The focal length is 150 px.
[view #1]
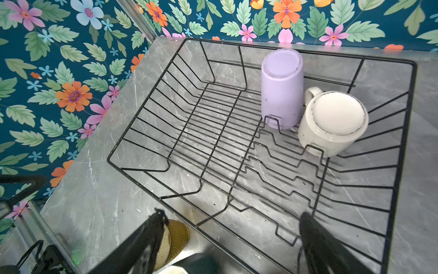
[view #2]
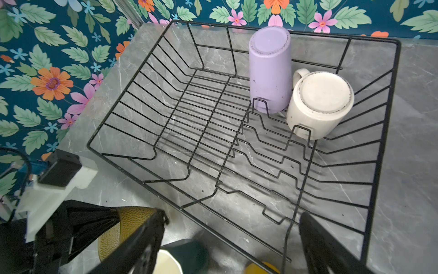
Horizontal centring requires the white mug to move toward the left.
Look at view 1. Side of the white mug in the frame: right.
